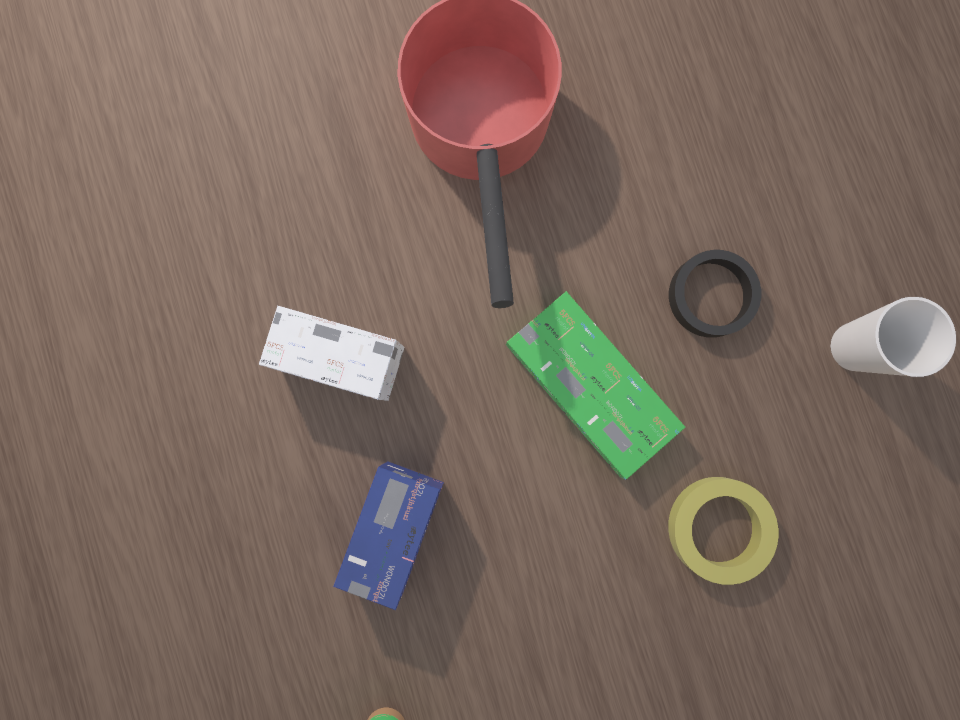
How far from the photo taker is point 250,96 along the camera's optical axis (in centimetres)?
76.0

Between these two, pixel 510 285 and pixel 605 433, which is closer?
pixel 510 285

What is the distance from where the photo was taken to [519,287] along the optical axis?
2.432 feet

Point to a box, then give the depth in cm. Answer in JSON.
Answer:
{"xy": [595, 386], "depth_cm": 70.0}

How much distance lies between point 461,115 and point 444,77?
5.1 centimetres

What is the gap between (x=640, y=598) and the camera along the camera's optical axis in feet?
2.341

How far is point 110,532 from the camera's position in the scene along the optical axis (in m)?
0.719

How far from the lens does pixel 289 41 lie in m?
0.765

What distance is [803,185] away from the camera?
2.464ft

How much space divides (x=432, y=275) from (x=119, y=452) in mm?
408

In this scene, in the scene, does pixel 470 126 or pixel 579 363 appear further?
pixel 470 126

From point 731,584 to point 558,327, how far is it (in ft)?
1.096

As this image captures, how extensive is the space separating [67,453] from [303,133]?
45.5 centimetres

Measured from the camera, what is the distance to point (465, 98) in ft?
2.478

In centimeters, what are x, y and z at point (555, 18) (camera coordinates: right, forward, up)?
(9.0, 76.7, 40.9)

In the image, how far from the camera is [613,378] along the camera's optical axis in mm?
701

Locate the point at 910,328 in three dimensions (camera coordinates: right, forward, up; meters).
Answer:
(0.458, 0.682, 0.034)

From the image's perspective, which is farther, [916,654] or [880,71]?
[880,71]
